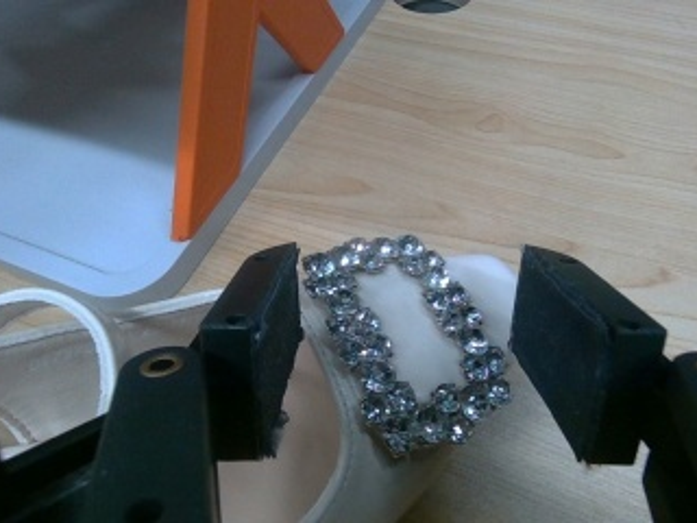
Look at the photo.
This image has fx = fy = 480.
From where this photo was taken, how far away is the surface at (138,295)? approximately 6.5 in
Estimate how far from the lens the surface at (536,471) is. approximately 5.3 in
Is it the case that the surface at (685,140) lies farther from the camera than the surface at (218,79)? yes
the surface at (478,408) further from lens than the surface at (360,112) no
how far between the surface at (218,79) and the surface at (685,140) approximately 7.8 in
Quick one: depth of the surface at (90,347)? approximately 4.6 in
